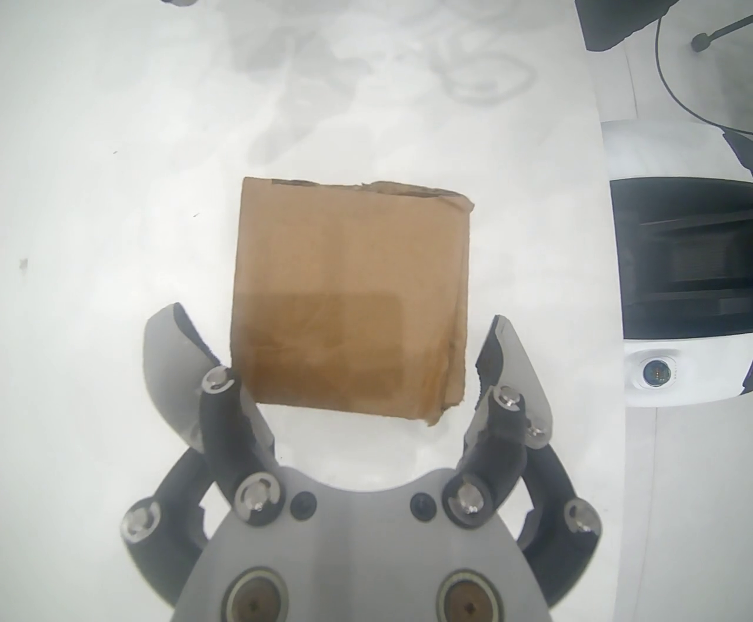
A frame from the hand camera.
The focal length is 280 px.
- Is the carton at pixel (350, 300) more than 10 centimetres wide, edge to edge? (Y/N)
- N
